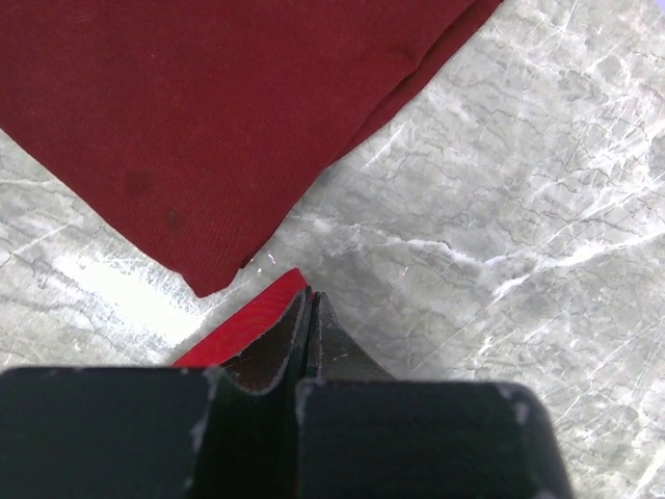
Find the depth of point [197, 106]. Measure in m. Leave out the unit.
Answer:
0.151
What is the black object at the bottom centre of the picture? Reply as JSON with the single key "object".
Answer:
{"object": "gripper"}
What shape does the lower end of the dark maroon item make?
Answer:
A tapering, blunt-tipped point
Report the depth value at the red cloth located at [250, 323]. Measure in m. Leave out the unit.
Answer:
0.190
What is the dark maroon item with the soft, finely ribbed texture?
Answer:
It is a piece of folded cloth.
